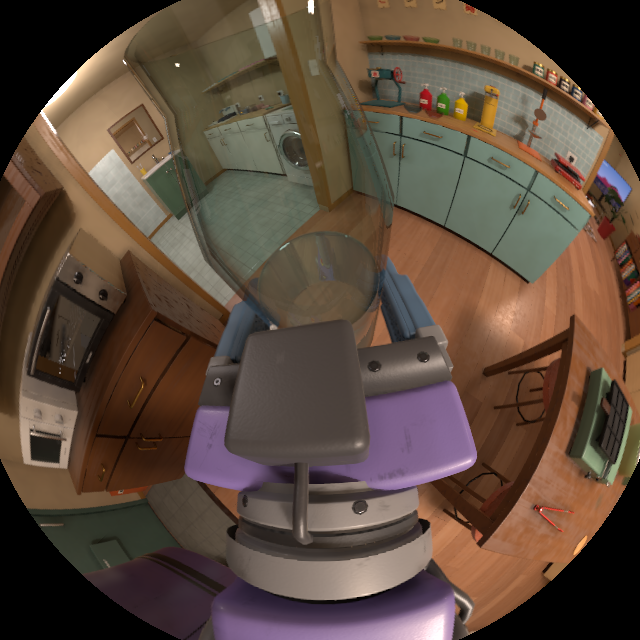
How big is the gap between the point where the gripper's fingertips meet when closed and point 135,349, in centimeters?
57.4

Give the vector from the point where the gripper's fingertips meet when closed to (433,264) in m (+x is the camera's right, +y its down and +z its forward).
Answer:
(0.785, -0.355, 1.119)

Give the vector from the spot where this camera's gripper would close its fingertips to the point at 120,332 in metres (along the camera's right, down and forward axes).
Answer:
(-0.579, 0.066, 0.258)

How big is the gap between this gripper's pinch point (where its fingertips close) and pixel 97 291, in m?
0.650

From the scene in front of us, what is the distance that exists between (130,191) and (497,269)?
4124 mm

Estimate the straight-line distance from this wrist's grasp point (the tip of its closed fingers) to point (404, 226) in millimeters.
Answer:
1612

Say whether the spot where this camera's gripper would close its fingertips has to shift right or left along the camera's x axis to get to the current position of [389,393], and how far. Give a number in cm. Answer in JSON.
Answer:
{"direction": "right", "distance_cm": 2.2}

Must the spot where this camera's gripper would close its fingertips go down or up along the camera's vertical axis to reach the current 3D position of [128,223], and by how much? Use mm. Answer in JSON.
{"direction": "up", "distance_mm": 371}

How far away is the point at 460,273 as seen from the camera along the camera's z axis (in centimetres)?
121.2

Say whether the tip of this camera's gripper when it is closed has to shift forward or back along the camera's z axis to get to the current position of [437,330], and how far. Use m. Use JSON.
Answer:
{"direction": "back", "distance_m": 0.073}

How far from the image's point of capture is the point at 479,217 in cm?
100.8

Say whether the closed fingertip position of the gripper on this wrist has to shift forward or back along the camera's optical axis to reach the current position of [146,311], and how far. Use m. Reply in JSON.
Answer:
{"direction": "forward", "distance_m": 0.257}

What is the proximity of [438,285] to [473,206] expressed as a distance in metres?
0.618

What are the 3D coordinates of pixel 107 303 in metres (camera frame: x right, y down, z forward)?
(-0.620, -0.048, 0.387)

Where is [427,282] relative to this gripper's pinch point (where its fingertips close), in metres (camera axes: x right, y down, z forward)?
(0.700, -0.215, 1.077)

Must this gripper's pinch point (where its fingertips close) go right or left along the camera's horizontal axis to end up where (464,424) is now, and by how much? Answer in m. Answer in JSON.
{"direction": "right", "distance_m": 0.042}

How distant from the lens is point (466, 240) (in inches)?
50.89

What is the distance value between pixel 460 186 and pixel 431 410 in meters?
1.517

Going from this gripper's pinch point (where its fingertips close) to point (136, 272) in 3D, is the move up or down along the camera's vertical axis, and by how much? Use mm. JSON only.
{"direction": "up", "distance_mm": 131}

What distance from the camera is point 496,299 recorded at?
1088mm
